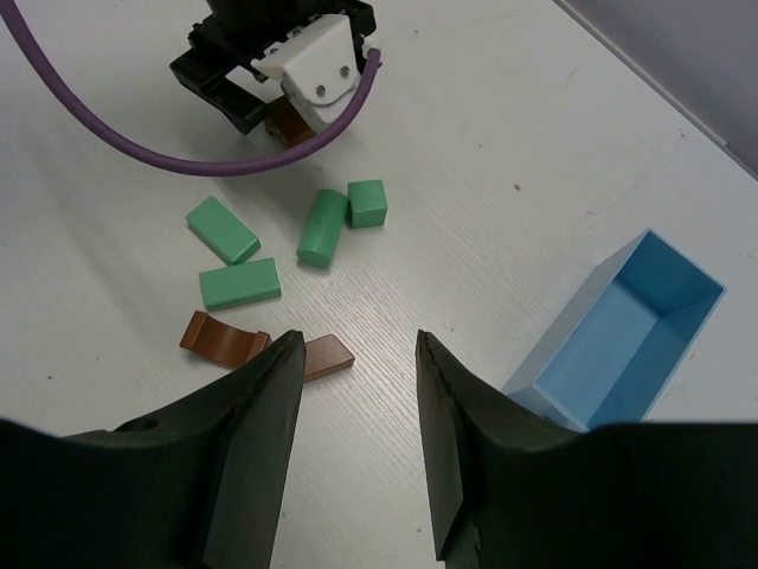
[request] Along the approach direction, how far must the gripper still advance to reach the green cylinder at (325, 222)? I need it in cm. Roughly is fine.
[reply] about 20 centimetres
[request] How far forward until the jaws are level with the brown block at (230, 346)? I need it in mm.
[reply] about 106 millimetres
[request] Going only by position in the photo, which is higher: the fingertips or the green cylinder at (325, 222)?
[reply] the green cylinder at (325, 222)
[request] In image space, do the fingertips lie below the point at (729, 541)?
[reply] no
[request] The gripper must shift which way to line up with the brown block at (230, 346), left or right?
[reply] left
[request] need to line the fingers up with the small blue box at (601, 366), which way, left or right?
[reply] right
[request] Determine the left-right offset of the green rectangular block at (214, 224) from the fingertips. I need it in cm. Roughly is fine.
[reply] left by 13 centimetres
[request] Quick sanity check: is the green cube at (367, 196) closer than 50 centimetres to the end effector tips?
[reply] yes
